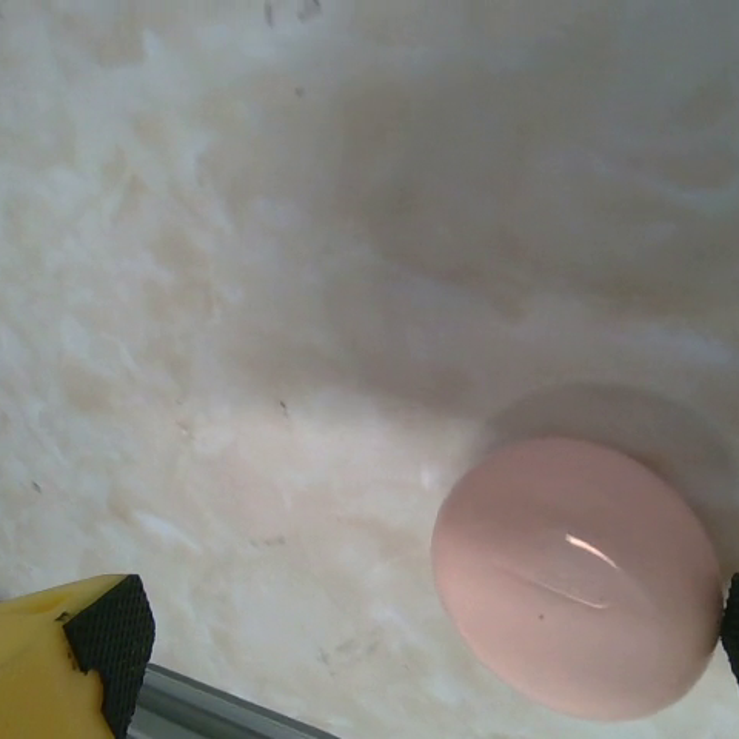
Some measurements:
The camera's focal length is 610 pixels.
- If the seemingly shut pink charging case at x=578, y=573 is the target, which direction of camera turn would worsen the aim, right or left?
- left
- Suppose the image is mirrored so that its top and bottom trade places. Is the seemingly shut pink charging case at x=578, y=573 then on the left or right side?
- right
